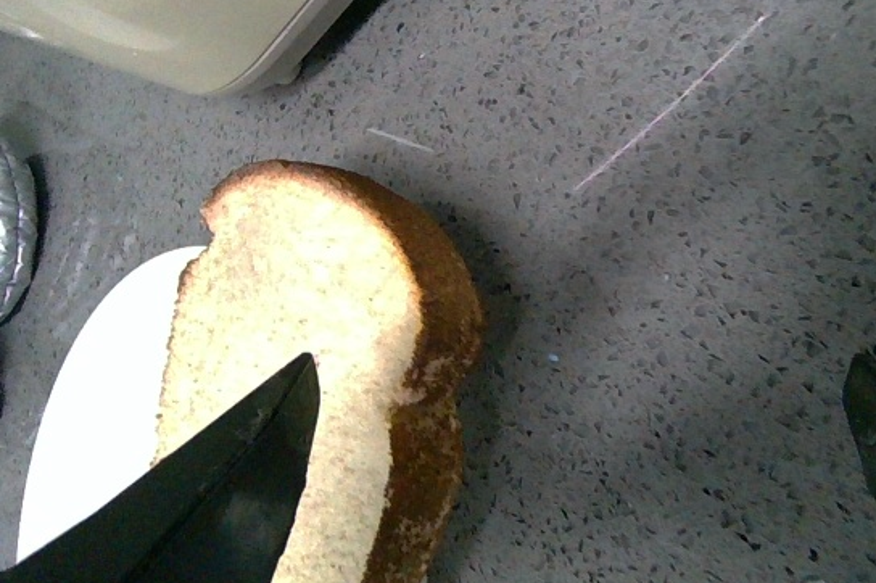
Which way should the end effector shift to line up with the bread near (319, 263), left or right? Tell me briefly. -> In this image, the bread near (319, 263) sits on the gripper's left.
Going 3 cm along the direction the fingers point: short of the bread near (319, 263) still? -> yes
